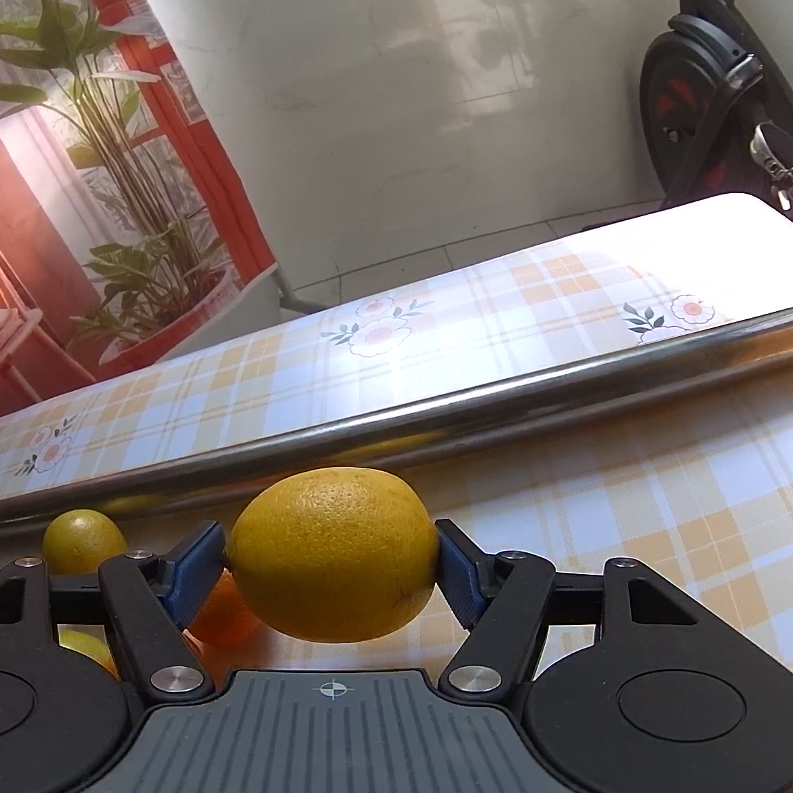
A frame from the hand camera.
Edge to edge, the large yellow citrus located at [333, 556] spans 5.3cm.
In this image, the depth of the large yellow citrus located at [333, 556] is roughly 11.4cm.
